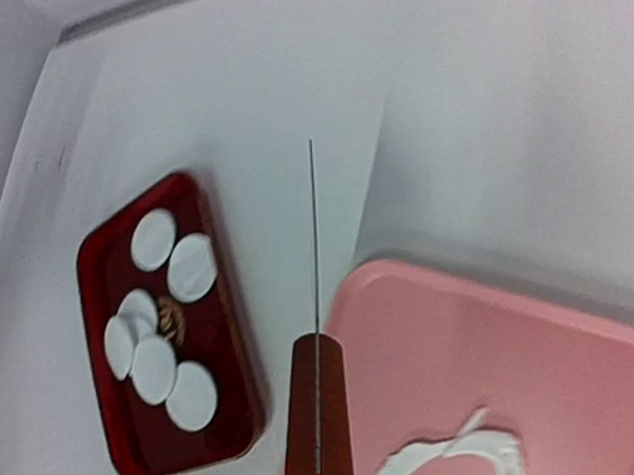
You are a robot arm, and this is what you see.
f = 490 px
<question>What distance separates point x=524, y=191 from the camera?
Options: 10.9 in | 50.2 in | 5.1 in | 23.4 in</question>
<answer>10.9 in</answer>
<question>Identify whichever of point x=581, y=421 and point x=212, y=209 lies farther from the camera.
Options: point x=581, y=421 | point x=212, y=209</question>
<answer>point x=212, y=209</answer>
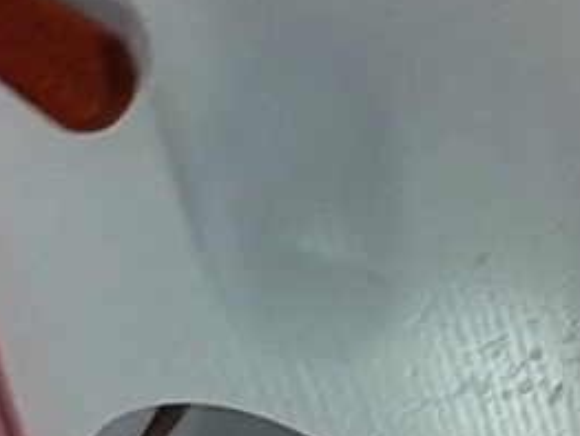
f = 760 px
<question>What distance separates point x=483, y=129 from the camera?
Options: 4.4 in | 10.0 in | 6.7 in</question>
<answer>6.7 in</answer>
